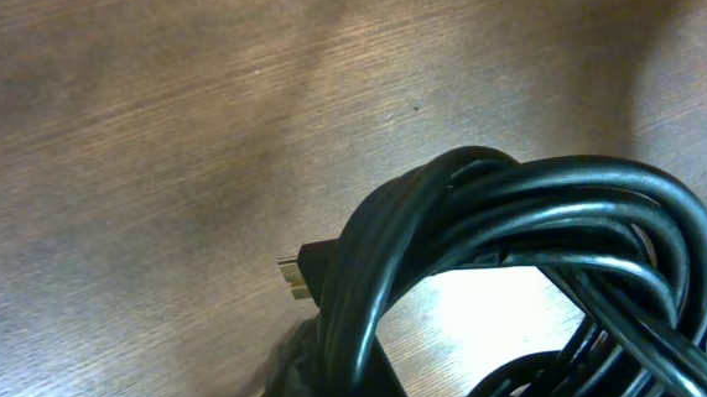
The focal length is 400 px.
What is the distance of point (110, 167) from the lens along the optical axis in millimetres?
176

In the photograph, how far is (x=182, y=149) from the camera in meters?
0.184

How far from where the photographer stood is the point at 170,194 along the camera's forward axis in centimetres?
18.5

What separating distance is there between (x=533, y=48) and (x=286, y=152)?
6.01 inches

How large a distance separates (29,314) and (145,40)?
133mm

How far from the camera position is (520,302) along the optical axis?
0.257 m

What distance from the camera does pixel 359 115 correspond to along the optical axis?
20.7 cm

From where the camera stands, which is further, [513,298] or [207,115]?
[513,298]

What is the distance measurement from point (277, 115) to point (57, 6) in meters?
0.099

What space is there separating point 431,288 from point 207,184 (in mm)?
137

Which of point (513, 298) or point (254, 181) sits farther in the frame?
point (513, 298)

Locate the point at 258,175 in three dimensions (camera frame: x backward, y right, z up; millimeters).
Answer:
(-196, -47, 11)

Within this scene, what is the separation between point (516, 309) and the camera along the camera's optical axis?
258mm

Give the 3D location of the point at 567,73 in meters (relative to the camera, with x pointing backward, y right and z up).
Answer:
(-0.240, 0.127, 0.074)

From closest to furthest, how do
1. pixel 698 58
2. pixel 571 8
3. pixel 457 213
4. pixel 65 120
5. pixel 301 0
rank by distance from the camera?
1. pixel 457 213
2. pixel 65 120
3. pixel 301 0
4. pixel 571 8
5. pixel 698 58

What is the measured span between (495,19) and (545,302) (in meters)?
0.178

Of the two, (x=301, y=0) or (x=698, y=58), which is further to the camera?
(x=698, y=58)

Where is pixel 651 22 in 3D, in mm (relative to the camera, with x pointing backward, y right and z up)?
(-253, 186, 110)

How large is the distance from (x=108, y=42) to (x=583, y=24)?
25.3 cm

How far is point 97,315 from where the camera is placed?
7.25 inches

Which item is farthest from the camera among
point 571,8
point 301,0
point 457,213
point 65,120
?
point 571,8

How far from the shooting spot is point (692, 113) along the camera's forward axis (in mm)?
275

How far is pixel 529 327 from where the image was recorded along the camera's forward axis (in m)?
0.263
